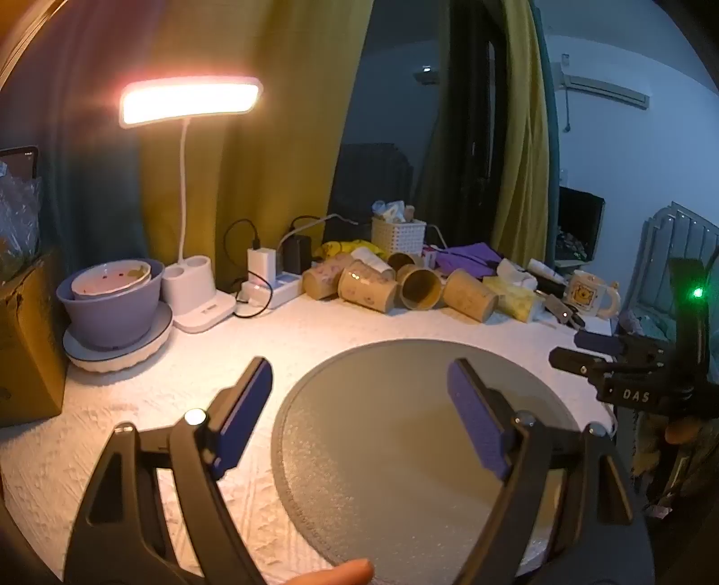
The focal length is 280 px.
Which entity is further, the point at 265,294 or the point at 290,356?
the point at 265,294

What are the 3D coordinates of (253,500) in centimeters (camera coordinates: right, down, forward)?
(-7.4, 14.9, 14.7)

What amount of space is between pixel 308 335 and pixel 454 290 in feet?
0.82

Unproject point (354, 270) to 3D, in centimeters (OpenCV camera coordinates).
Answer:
(-0.4, -3.6, 44.9)

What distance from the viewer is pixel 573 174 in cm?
157.2

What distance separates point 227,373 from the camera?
0.903ft

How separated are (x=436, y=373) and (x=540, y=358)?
0.20 m

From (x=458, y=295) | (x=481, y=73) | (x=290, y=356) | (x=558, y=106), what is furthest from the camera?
(x=558, y=106)

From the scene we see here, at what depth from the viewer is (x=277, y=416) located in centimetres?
22.8

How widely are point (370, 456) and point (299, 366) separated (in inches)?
5.58

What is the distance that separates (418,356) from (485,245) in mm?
536

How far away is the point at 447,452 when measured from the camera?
207 millimetres

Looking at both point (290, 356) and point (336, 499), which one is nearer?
point (336, 499)

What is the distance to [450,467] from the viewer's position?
0.19 metres

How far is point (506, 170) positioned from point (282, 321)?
1.20 metres

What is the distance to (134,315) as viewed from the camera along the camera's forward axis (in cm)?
25.1

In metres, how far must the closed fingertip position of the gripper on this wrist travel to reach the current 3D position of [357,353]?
0.21

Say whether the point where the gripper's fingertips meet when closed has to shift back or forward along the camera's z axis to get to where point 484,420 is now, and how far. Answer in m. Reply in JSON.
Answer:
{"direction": "back", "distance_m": 0.053}

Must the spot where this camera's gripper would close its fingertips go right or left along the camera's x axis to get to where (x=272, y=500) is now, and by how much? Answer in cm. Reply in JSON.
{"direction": "left", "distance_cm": 6.0}

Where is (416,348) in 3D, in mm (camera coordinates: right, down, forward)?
(80, 75, 361)

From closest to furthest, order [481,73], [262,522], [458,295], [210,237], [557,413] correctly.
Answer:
[262,522] → [557,413] → [210,237] → [458,295] → [481,73]

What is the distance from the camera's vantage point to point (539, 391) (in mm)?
255

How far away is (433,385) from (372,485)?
15.0 cm

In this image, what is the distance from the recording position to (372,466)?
19.1 cm

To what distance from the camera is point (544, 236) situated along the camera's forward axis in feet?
3.58

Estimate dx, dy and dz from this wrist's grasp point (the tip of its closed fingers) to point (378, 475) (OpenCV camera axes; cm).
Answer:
(1.7, 10.8, 5.2)
